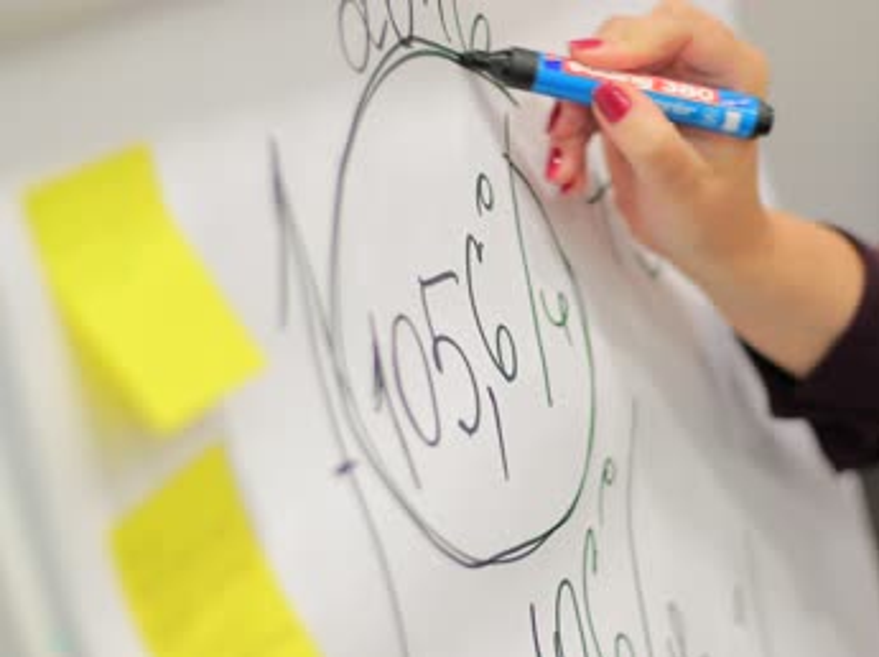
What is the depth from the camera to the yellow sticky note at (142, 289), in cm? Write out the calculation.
Edges: (65, 173), (199, 414)
Real size across the view ≈ 8.4 cm
Size in pixels = √((199 - 65)² + (414 - 173)²) = 276 px
Focal length ≈ 2820 px
Distance from the camera = focal length × real size / size in pixels = 2820 × 8.4 / 276 = 85.8 cm
